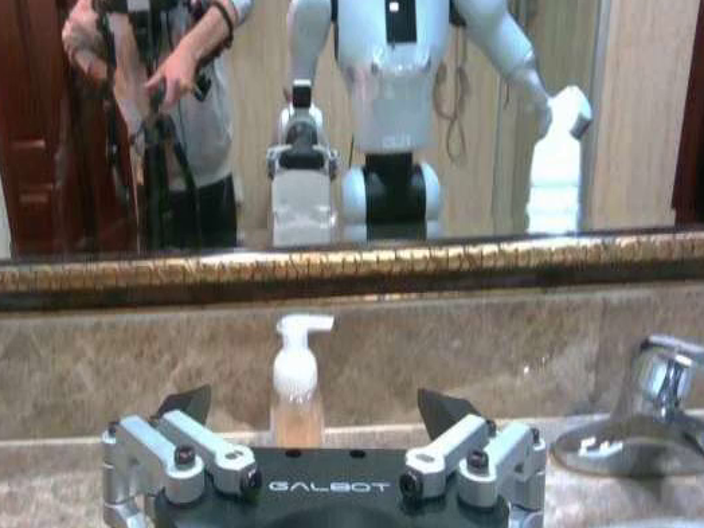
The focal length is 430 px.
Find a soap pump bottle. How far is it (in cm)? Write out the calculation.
Position in the image: (297, 403)
Endpoints: (273, 378), (317, 383)
Apparent size = sqrt((317 - 273)^2 + (383 - 378)^2) = 44 px
Real size ≈ 3.3 cm
Depth = focal length * real size / apparent size = 430 * 3.3 / 44 = 32.2 cm
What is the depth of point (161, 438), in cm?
12.1
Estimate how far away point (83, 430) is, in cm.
43.1
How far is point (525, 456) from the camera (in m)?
0.118
